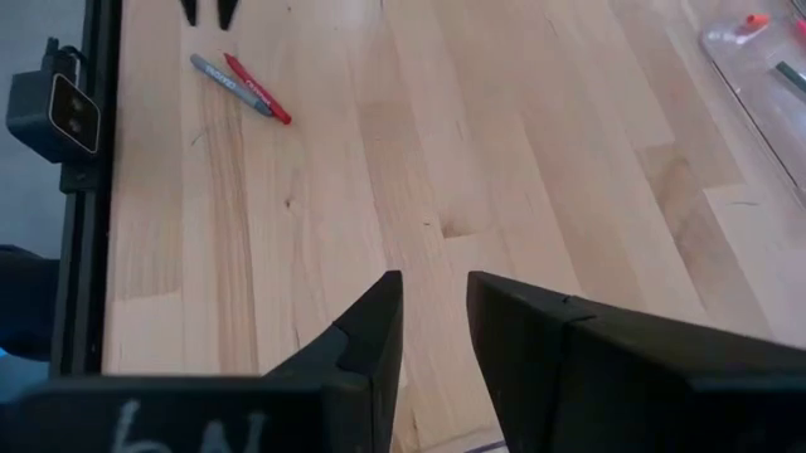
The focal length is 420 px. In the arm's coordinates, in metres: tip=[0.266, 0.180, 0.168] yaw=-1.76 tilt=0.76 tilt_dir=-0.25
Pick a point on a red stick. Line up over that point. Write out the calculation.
Red stick: pixel (239, 69)
Where the gripper would land: (404, 359)
Gap right in the image ≈ -0.139 m
Gap up in the image ≈ 0.231 m
Image right, in the arm's axes = (cos(yaw), sin(yaw)) = (cos(-1.76), sin(-1.76)) = (-0.188, -0.982)
Image up, in the arm's axes = (-sin(yaw), cos(yaw)) = (0.982, -0.188)
Move = gap right × image right + gap up × image up = -0.139 × (-0.188, -0.982) + 0.231 × (0.982, -0.188) = (0.253, 0.093) m
Target = tip + move = (0.266, 0.180) + (0.253, 0.093) = (0.519, 0.273) m
Distance to move = √(0.253² + 0.093²) = 0.270 m
Lined up to begin with (within 0.02 m)? 0.270 ≥ 0.02, so no
